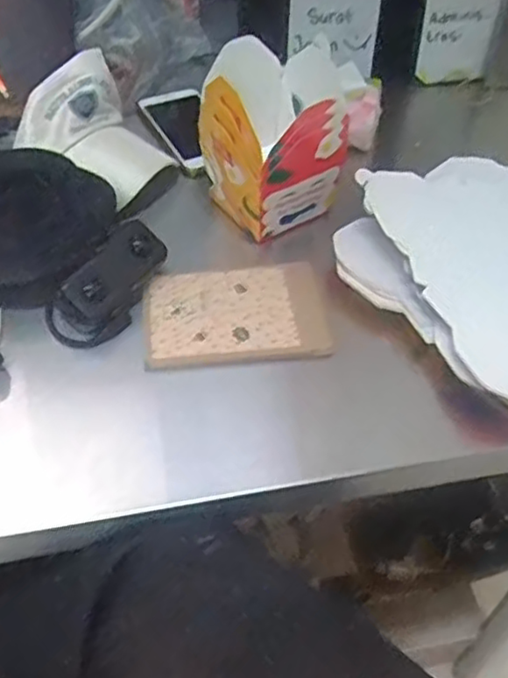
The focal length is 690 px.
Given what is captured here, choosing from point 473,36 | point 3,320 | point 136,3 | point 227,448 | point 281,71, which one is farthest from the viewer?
point 473,36

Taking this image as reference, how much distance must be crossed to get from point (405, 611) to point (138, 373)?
736 mm

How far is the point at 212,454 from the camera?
0.527 m

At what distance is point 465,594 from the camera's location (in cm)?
105.9

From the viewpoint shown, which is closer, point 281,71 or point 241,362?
point 241,362

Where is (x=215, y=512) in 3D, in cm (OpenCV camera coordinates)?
(-2.7, 12.0, 47.5)

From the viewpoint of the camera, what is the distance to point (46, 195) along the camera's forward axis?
64.1 centimetres

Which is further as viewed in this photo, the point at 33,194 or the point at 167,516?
the point at 33,194

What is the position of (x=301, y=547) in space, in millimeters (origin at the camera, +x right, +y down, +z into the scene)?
(33, 145, 479)

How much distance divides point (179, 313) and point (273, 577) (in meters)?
0.234

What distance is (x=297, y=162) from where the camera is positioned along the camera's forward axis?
61.3cm

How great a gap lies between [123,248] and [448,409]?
0.986ft

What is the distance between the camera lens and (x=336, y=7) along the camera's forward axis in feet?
2.550

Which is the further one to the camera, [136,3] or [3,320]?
[136,3]

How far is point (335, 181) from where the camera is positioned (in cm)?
66.9

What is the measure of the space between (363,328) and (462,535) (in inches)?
25.68

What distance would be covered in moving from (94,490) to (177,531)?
0.268 feet

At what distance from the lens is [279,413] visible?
1.788ft

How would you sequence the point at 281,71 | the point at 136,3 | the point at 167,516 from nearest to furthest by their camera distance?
the point at 167,516 → the point at 281,71 → the point at 136,3

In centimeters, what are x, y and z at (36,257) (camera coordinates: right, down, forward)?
(-19.5, -7.2, 61.2)

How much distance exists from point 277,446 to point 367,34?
21.21 inches

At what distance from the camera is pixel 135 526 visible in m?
0.460

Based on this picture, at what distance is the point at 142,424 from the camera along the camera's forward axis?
533 mm
